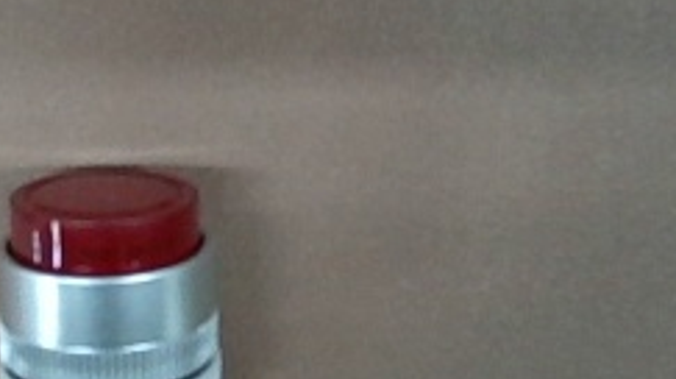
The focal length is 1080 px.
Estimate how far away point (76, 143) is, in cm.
14.5
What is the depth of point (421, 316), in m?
0.15
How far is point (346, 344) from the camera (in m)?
0.15
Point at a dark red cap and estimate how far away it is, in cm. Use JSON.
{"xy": [82, 221], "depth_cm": 12.8}
